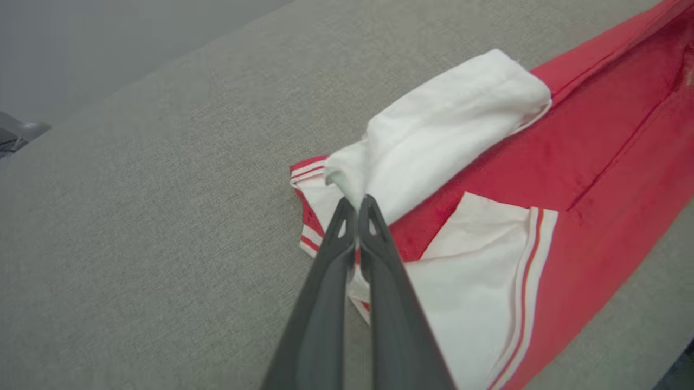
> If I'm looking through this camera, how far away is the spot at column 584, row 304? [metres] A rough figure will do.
Its depth is about 0.16 metres.
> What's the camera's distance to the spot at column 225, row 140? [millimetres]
Somewhere near 229 millimetres.
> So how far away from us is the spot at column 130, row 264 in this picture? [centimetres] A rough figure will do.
Around 19 centimetres.
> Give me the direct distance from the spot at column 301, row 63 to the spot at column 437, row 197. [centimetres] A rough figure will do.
Just about 19 centimetres.
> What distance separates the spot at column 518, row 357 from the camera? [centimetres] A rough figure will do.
15 centimetres, roughly.
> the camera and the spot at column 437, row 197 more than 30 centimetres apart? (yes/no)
no
